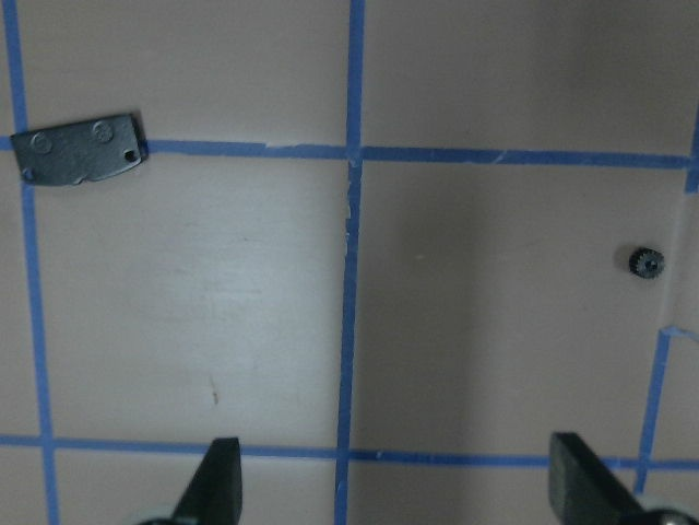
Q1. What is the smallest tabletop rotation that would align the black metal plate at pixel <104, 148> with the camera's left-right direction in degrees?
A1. 10

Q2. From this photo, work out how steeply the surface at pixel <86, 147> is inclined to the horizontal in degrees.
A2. 1

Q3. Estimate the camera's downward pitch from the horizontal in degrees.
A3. 78

